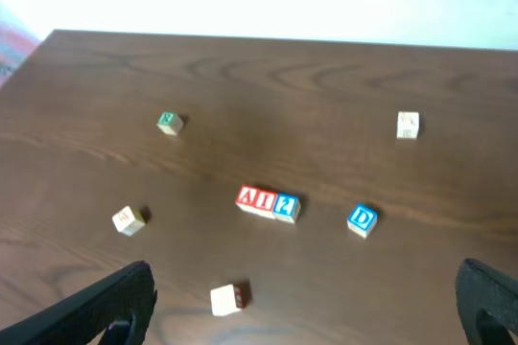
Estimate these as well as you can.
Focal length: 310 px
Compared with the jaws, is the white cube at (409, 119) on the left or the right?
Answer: Right
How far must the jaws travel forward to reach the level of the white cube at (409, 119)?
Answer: About 15.5 in
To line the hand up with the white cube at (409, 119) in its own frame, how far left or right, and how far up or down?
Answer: Right: 6.5 in, then down: 2.1 in
